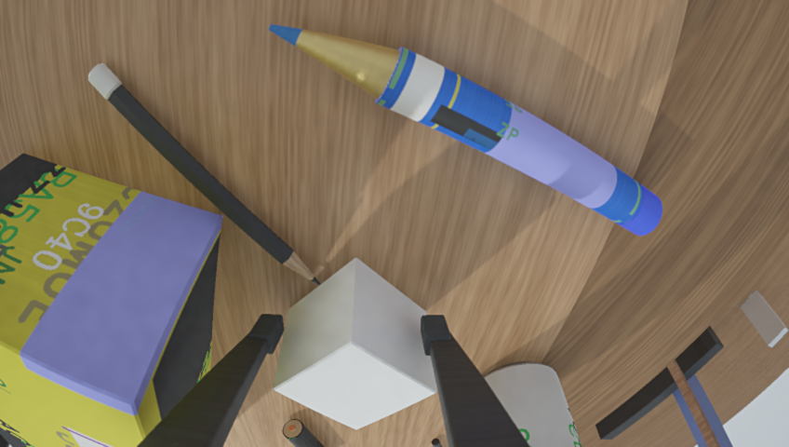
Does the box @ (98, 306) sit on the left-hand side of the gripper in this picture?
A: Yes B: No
A

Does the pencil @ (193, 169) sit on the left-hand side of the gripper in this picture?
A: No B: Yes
B

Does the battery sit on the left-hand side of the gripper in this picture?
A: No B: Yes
B

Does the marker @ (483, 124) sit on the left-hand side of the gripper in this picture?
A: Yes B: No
B

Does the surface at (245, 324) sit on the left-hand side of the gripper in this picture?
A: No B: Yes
B

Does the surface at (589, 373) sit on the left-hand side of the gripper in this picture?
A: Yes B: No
B

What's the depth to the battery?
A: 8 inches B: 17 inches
A

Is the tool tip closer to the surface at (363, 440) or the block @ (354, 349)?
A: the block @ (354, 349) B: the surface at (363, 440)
A

